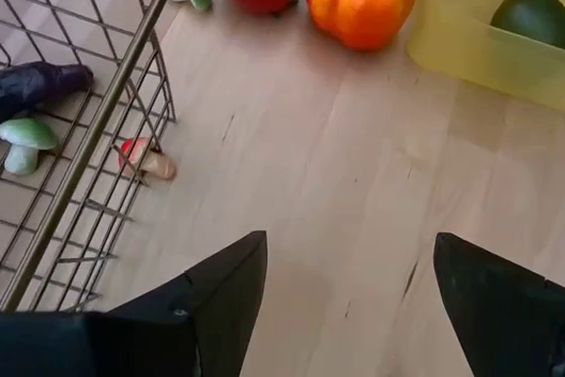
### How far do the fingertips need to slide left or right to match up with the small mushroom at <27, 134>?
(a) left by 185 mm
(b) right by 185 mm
a

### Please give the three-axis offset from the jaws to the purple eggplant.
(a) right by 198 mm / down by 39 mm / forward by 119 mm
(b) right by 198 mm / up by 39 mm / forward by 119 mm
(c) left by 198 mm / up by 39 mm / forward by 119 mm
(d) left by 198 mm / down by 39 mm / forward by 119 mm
c

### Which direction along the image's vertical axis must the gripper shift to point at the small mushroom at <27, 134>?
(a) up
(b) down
a

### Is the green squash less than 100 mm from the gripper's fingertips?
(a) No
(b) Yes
a

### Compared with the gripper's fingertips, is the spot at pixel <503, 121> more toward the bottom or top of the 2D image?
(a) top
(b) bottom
a

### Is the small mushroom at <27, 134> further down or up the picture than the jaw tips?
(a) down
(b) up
b

